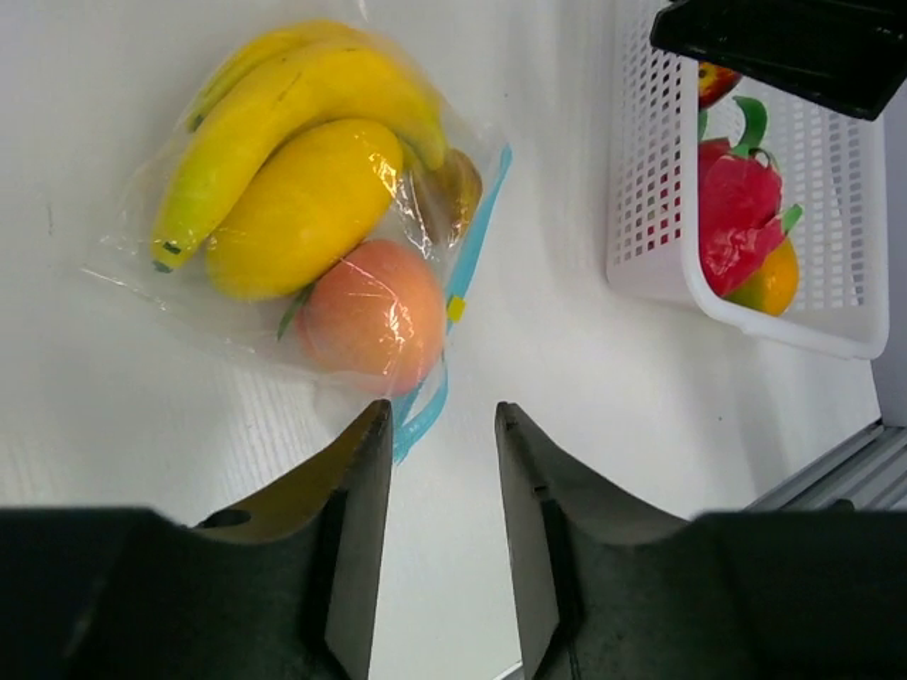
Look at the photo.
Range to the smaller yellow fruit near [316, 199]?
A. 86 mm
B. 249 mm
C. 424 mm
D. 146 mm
B
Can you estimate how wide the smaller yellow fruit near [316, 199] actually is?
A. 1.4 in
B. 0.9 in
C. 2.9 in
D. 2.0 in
D
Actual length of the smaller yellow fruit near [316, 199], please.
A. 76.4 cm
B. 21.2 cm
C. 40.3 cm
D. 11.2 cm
D
